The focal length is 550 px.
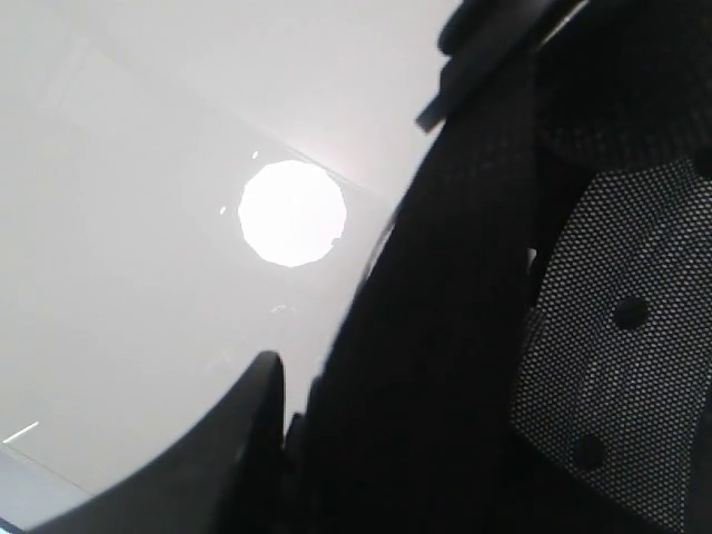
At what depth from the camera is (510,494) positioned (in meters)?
0.068

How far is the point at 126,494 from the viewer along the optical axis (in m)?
0.067

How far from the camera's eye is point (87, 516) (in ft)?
0.200

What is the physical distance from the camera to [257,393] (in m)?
0.098

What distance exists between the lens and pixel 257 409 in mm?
93

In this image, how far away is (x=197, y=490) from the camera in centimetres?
6.7

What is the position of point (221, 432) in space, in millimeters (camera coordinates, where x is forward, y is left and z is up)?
(83, 20, -29)

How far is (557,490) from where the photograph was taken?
0.069m

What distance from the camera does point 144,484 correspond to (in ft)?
0.226

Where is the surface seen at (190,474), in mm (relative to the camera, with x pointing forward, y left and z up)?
(71, 21, -30)

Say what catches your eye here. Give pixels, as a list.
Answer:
- mesh padding [623,333]
- bright round ceiling light [292,215]
